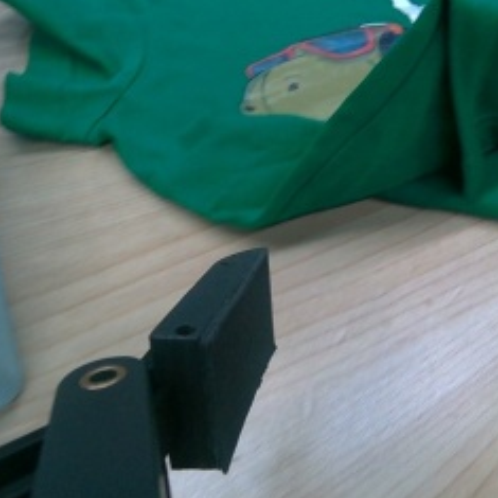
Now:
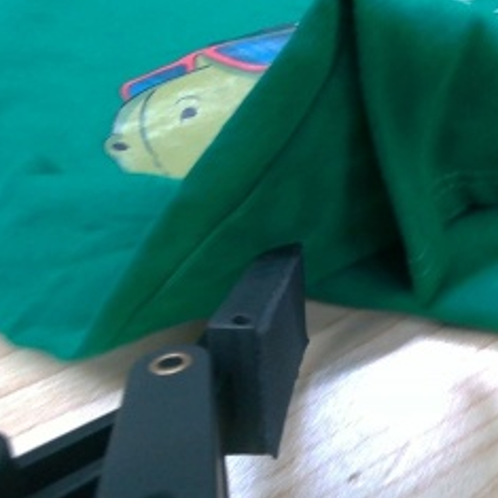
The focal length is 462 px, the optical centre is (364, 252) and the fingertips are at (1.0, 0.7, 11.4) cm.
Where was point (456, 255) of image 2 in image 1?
[490, 172]
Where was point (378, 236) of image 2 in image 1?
[437, 158]
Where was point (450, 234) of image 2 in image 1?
[486, 160]
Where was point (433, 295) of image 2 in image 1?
[475, 197]
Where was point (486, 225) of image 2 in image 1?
out of view
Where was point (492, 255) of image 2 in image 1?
out of view
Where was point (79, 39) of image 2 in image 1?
[208, 37]
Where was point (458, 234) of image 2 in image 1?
[492, 161]
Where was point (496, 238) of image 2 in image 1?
out of view
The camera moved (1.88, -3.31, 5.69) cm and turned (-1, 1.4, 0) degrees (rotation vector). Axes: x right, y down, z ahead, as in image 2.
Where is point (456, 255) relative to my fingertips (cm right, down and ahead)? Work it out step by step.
In image 1: (490, 172)
Lens distortion: small
Corrected for the turn = (490, 172) rotated by (1, -1.4, 0) degrees = (478, 164)
Disparity in y = 164 - 255 = -91 px
Pixels from centre = 164 - 252 = -88 px
Depth = (focal length * move down - pixels from centre * move ahead) / disparity = (462 * (-3.31) - (-88) * 5.69) / (-91) = (-1529.22 - (-500.72)) / (-91) = -1028.5 / (-91) = 11.3 cm
Right of the camera = (x - centre x) * depth / focal length = (456 - 364) * 11.3 / 462 = 2.3 cm
Down from the camera = (y - centre y) * depth / focal length = (255 - 252) * 11.3 / 462 = 0.1 cm
Offset = (right, down, depth) - fingertips = (2.3, 0.1, 11.3) - (1.0, 0.7, 11.4) = (1.3, -0.6, -0.1) cm
Would closing now pinch that exact spot? yes
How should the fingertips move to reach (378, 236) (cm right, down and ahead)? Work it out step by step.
In image 1: (437, 158)
Lens distortion: small
Corrected for the turn = (437, 158) rotated by (1, -1.4, 0) degrees = (426, 150)
Disparity in y = 150 - 236 = -86 px
Pixels from centre = 150 - 252 = -102 px
Depth = (focal length * move down - pixels from centre * move ahead) / disparity = (462 * (-3.31) - (-102) * 5.69) / (-86) = (-1529.22 - (-580.38)) / (-86) = -948.84 / (-86) = 11.0 cm
Right of the camera = (x - centre x) * depth / focal length = (378 - 364) * 11.0 / 462 = 0.3 cm
Down from the camera = (y - centre y) * depth / focal length = (236 - 252) * 11.0 / 462 = -0.4 cm
Offset = (right, down, depth) - fingertips = (0.3, -0.4, 11.0) - (1.0, 0.7, 11.4) = (-0.7, -1.1, -0.4) cm
Would closing now pinch that exact spot? maybe
